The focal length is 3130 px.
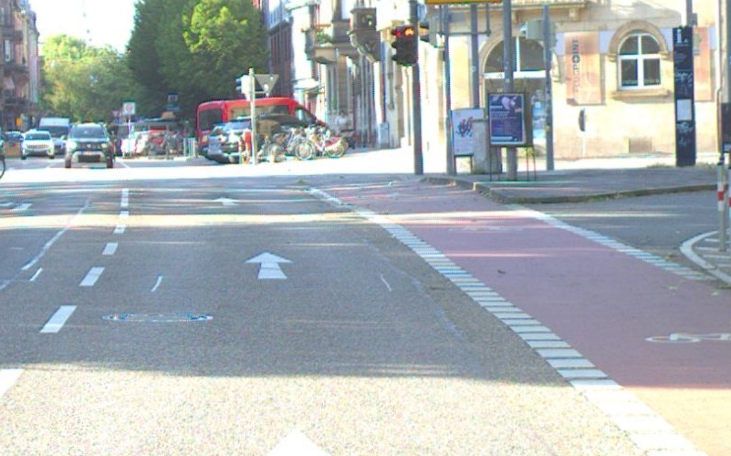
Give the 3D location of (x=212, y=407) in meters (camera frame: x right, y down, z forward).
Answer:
(-0.76, 0.88, 15.47)

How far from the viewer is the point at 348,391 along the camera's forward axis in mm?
16254

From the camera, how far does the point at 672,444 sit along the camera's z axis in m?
13.9

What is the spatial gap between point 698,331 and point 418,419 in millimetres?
5950

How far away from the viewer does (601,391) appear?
16.3 m

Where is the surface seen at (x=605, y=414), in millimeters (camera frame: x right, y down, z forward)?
(1171, 901, 15257)

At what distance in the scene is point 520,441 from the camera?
13977 millimetres

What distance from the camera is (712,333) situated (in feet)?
67.3

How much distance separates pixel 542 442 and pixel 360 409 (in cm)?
168

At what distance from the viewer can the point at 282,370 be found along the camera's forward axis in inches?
687

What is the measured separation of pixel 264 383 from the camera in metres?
16.8

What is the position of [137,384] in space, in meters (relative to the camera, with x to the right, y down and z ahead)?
(-1.23, 0.83, 16.81)

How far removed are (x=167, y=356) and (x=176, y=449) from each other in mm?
4899

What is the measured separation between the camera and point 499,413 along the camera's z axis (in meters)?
15.3

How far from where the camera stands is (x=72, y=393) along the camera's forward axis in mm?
16116
